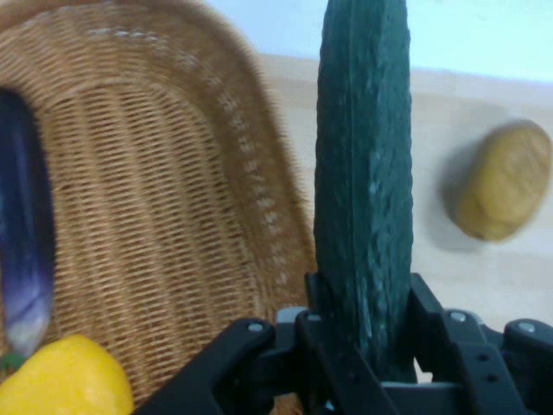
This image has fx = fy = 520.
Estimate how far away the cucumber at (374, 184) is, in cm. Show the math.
Actual size ≈ 3.0 cm
Edges: (314, 184), (411, 184)
Size in the image = 411 - 314 = 97 px
Distance = focal length × actual size / size in the image = 520 × 3.0 / 97 = 16.1 cm
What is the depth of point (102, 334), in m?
0.374
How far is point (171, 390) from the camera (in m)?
0.105
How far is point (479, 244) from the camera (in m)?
0.390
